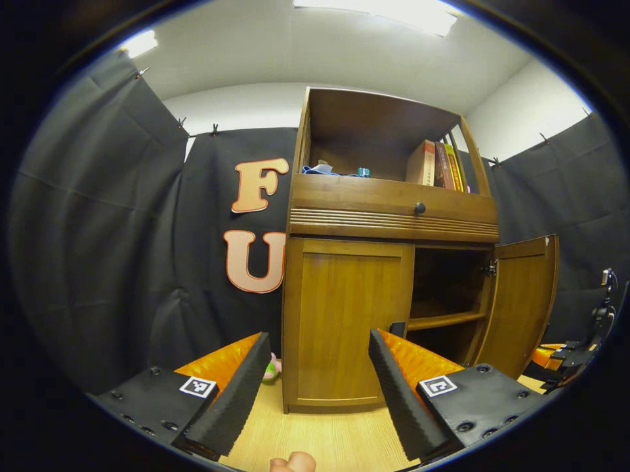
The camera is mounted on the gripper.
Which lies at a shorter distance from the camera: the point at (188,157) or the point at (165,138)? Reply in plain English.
Comparing the point at (188,157) with the point at (165,138), the nearer to the camera is the point at (165,138).

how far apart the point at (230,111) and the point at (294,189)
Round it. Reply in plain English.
As the crow flies, the point at (230,111) to the point at (294,189) is 165 centimeters.

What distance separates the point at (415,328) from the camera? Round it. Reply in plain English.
The distance from the camera to the point at (415,328) is 41 centimeters.

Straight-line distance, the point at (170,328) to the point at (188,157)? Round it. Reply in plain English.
Measured point to point, the point at (170,328) and the point at (188,157) are 102 centimeters apart.

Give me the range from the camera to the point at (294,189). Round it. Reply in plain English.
By my estimate, the point at (294,189) is 45 centimeters from the camera.

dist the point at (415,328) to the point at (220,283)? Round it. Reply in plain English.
The distance separating the point at (415,328) and the point at (220,283) is roughly 86 centimeters.

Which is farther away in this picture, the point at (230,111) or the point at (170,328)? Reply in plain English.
Between the point at (170,328) and the point at (230,111), the one that lies farther from the camera is the point at (230,111).

